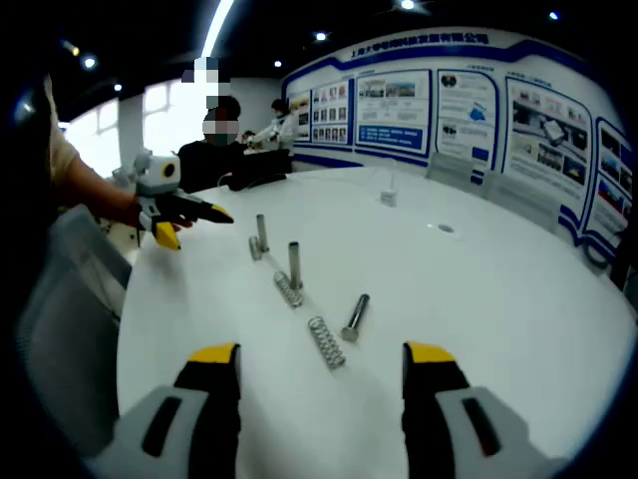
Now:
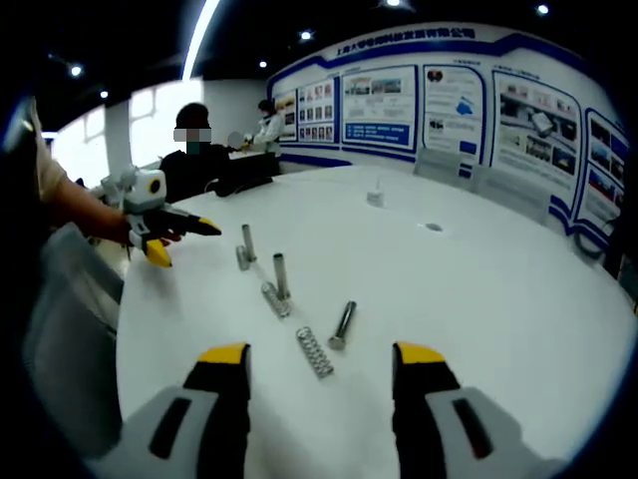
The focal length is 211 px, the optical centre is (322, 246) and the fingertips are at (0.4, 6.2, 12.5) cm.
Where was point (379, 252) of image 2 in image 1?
[391, 249]
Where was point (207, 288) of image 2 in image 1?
[217, 276]
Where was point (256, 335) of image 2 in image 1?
[265, 325]
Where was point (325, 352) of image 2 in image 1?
[337, 343]
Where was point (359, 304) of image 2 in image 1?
[372, 297]
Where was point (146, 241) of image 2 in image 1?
[156, 223]
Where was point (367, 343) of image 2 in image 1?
[379, 336]
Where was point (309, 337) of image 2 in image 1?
[321, 327]
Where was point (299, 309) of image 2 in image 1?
[312, 300]
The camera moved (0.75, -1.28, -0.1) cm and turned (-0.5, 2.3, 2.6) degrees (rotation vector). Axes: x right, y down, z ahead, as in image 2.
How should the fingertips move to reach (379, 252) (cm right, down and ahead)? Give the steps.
In image 1: (391, 249)
Lens distortion: small
With the camera's turn undone = (391, 249) rotated by (0.5, -2.3, -2.6) degrees = (382, 244)
Disparity in y = 244 − 252 = -8 px, too small to triangulate
Depth by eye ≈ 33.0 cm
Right of the camera ≈ 9.2 cm
Down from the camera ≈ 1.0 cm
From the fingertips = (right, down, depth) − fingertips = (9.2, 1.0, 33.0) − (0.4, 6.2, 12.5) = (8.8, -5.2, 20.5) cm
Between the fingers? no
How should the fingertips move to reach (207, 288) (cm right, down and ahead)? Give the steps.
In image 1: (217, 276)
Lens distortion: too large to triangulate
Depth by eye ≈ 25.3 cm
Right of the camera ≈ -15.6 cm
Down from the camera ≈ 5.8 cm
From the fingertips = (right, down, depth) − fingertips = (-15.6, 5.8, 25.3) − (0.4, 6.2, 12.5) = (-16.0, -0.4, 12.8) cm
Between the fingers? no
